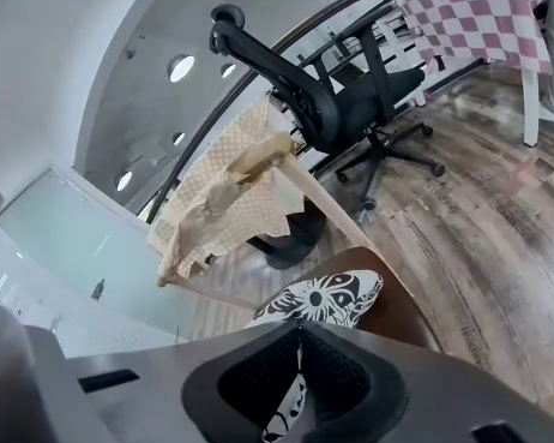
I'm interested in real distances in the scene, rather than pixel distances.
Euclidean distance the spot at pixel (239,205) to the spot at pixel (453,262):
31 inches
far object the spot at pixel (203,137) vs the spot at pixel (284,209):
The spot at pixel (203,137)
depth reading for the spot at pixel (259,365):
3 inches
measured distance the spot at pixel (162,317) to the spot at pixel (284,209):
76 inches
the spot at pixel (205,198) camera distance:
12 inches
extra camera distance the spot at pixel (162,317) compared to the spot at pixel (453,262):
47 inches
